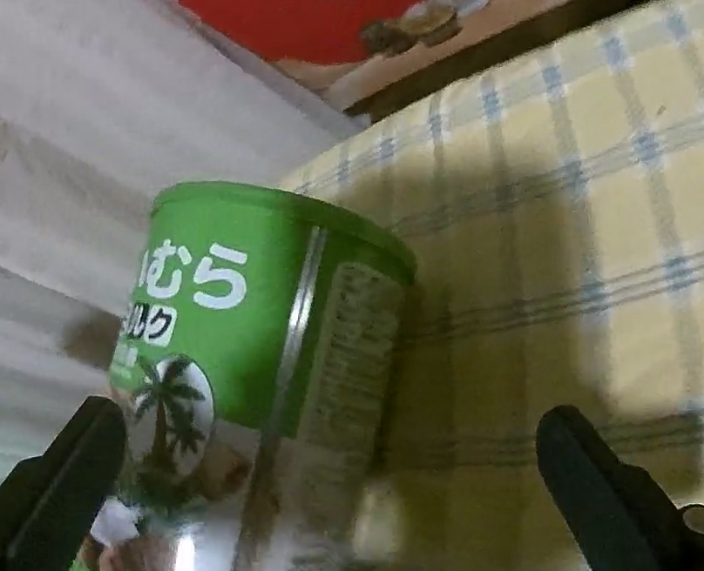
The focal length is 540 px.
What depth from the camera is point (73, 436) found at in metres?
0.09

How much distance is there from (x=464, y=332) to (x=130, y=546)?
0.13m

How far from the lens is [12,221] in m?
0.29

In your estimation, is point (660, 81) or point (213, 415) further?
point (660, 81)

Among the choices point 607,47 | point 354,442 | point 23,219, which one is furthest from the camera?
point 23,219

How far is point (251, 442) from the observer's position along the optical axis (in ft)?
0.46

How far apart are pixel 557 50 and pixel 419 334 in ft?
0.43

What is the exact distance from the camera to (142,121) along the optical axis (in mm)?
373

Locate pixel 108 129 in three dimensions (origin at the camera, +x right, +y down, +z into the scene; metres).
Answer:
(-0.179, -0.114, 0.355)

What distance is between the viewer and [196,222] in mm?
156

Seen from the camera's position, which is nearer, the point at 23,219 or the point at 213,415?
the point at 213,415

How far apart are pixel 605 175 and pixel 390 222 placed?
0.10m

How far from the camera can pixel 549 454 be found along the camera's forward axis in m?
0.10

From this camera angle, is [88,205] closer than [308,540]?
No

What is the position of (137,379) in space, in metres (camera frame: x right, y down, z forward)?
(-0.063, 0.028, 0.149)

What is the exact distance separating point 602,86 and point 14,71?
35.8cm

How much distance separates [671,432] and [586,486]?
0.07 metres

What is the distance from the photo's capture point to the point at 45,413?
0.40 m

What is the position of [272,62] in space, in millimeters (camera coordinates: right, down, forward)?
(-82, -233, 523)

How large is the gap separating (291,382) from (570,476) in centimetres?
8.0

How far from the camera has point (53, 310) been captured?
34.5 cm

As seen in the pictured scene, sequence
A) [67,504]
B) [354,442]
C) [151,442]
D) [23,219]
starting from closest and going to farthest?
[67,504]
[151,442]
[354,442]
[23,219]

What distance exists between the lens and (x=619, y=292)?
15.6cm
